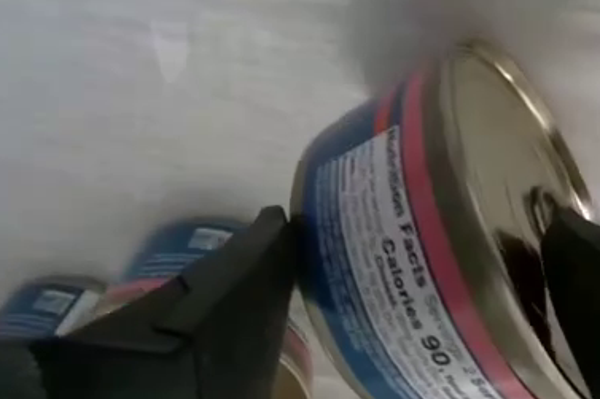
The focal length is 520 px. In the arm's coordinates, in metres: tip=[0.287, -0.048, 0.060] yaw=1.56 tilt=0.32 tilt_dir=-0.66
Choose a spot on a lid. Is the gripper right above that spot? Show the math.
Lid: pixel (494, 174)
Where the gripper would land: (417, 237)
Gap right in the image ≈ 0.014 m
Gap up in the image ≈ 0.017 m
Image right, in the arm's axes = (cos(yaw), sin(yaw)) = (cos(1.56), sin(1.56)) = (0.011, 1.000)
Image up, in the arm's axes = (-sin(yaw), cos(yaw)) = (-1.000, 0.011)
Move = gap right × image right + gap up × image up = 0.014 × (0.011, 1.000) + 0.017 × (-1.000, 0.011) = (-0.017, 0.014) m
New position = tip + move = (0.287, -0.048) + (-0.017, 0.014) = (0.270, -0.034) m
Length of the move = √((-0.017)² + 0.014²) = 0.022 m
Lined up (within 0.02 m)? 0.022 ≥ 0.02, so no
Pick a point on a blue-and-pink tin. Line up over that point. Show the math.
Blue-and-pink tin: pixel (411, 285)
Where the gripper would land: (417, 237)
Gap right in the image ≈ 0.002 m
Gap up in the image ≈ 0.009 m (measured in the arm's xy plane; from this camera angle, the point appears below the landing spot)
Image right, in the arm's axes = (cos(yaw), sin(yaw)) = (cos(1.56), sin(1.56)) = (0.011, 1.000)
Image up, in the arm's axes = (-sin(yaw), cos(yaw)) = (-1.000, 0.011)
Move = gap right × image right + gap up × image up = 0.002 × (0.011, 1.000) + 0.009 × (-1.000, 0.011) = (-0.009, 0.002) m
New position = tip + move = (0.287, -0.048) + (-0.009, 0.002) = (0.278, -0.046) m
Length of the move = √((-0.009)² + 0.002²) = 0.009 m
Lined up to begin with (within 0.02 m)? 0.009 < 0.02, so yes
